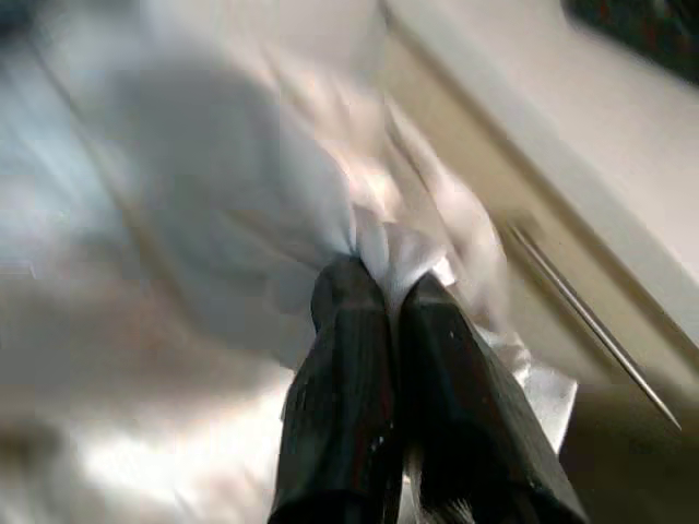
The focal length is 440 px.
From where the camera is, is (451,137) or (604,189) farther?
(451,137)

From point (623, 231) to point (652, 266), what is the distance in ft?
0.106

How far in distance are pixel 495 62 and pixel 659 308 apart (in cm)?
23.4

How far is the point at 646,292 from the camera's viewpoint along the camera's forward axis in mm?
332

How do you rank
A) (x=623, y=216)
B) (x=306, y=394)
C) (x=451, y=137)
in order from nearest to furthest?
(x=306, y=394) → (x=623, y=216) → (x=451, y=137)

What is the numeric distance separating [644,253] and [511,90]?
0.539 ft

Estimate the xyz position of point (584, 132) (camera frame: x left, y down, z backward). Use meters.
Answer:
(-0.194, -0.101, -0.350)

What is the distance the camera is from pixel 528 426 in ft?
0.199

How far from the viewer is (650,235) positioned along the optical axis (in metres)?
0.314

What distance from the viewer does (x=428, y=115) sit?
445 millimetres

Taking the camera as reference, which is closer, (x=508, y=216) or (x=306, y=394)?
(x=306, y=394)

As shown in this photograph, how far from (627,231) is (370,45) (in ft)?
1.009

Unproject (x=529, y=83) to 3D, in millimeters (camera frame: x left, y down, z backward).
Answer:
(-154, -145, -361)

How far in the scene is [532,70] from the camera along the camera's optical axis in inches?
14.72

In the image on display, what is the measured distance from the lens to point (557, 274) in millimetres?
385

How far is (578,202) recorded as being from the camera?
350mm

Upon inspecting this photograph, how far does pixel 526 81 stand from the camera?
362 mm
